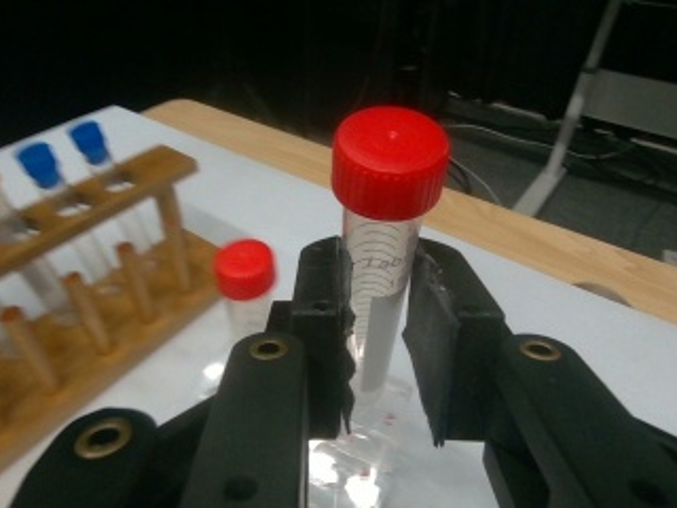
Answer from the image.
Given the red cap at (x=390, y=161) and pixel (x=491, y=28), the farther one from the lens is pixel (x=491, y=28).
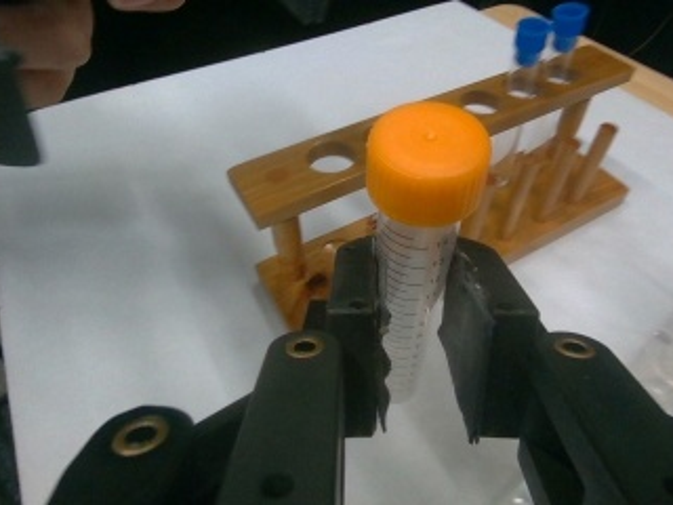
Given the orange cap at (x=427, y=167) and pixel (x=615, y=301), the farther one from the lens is pixel (x=615, y=301).
